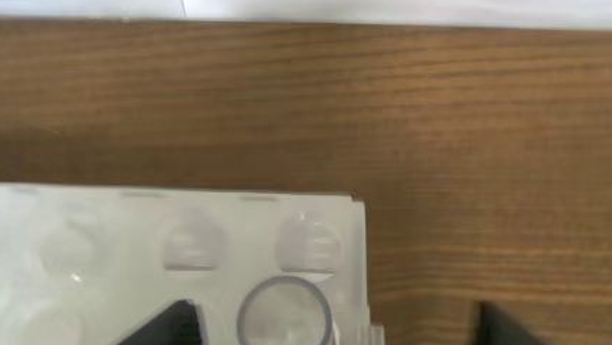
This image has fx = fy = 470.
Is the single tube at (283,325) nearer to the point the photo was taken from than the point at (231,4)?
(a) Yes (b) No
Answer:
(a) Yes
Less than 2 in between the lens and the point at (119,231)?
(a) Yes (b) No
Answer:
(b) No
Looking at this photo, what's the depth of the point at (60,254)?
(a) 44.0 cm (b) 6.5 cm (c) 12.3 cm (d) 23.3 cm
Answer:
(c) 12.3 cm
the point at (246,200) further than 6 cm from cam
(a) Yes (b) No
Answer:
(a) Yes
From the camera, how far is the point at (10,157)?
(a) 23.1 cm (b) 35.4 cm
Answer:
(a) 23.1 cm
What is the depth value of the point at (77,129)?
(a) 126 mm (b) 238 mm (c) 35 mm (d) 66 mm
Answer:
(b) 238 mm
